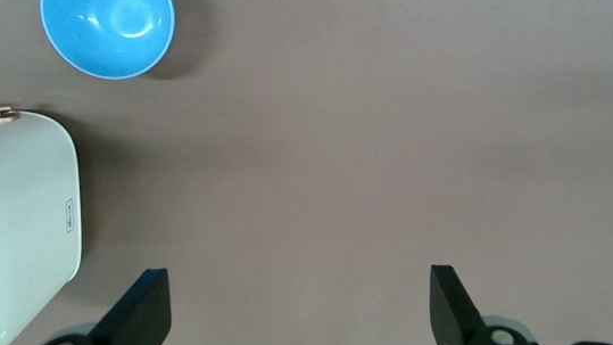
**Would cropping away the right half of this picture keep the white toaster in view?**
Yes

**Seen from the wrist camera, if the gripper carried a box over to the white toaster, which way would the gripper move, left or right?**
Left

